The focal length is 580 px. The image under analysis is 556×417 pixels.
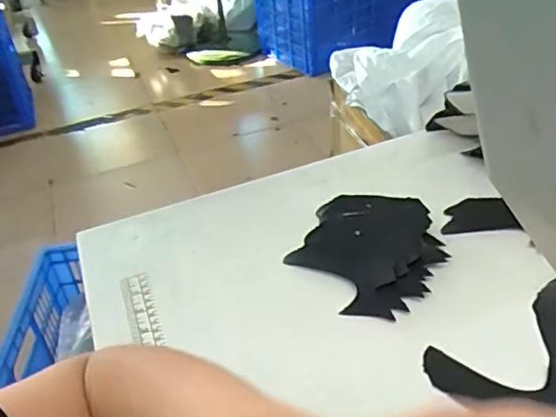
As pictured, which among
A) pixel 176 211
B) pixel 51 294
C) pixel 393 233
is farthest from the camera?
pixel 51 294

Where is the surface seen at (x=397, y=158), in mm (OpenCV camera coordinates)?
(139, -59, 681)

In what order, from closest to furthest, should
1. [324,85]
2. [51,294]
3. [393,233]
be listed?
1. [393,233]
2. [51,294]
3. [324,85]

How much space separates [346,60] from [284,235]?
2.305 feet

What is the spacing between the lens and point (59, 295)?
1217 millimetres

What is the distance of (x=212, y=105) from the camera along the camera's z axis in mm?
2597

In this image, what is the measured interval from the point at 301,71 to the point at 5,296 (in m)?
1.61

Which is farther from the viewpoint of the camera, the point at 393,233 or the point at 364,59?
the point at 364,59

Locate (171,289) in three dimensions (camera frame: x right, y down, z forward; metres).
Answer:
(-0.104, 0.079, 0.568)

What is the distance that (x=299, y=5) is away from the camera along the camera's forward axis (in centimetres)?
260.5

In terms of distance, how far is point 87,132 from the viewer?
8.001 ft

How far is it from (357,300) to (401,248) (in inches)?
2.60

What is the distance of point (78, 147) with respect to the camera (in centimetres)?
234.7

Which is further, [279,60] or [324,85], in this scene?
[279,60]

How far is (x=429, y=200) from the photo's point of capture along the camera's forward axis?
0.60 metres

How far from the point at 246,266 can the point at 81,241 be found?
18.2 cm

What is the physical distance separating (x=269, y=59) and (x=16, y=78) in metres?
1.17

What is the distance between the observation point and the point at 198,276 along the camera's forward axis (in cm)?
57.2

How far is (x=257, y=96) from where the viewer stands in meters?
2.60

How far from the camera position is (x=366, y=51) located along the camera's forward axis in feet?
3.64

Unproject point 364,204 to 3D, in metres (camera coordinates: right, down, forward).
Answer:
(0.088, -0.004, 0.594)

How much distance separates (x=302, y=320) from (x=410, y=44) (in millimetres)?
755

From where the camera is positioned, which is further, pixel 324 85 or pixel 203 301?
pixel 324 85
